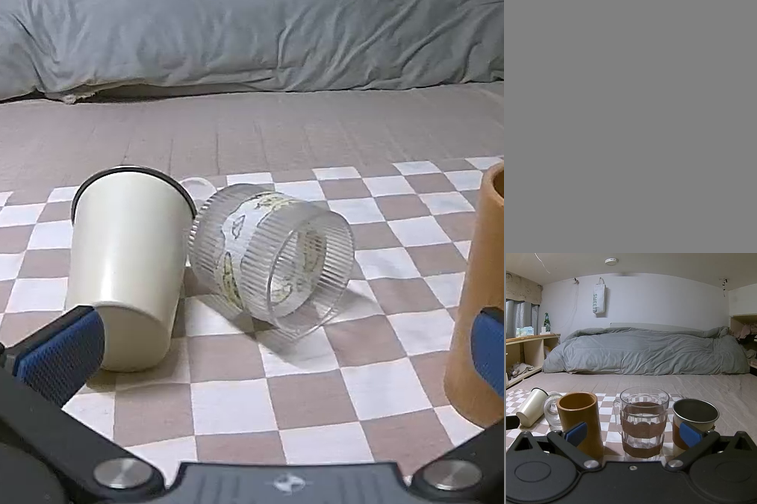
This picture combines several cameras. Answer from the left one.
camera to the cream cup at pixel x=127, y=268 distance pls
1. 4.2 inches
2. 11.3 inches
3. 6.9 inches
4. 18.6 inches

2

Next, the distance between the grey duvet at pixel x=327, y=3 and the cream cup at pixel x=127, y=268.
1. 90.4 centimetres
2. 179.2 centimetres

1

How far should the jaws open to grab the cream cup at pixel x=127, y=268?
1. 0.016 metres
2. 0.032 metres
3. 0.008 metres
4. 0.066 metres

4

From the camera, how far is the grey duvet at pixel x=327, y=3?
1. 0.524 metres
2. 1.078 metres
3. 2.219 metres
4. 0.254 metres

2

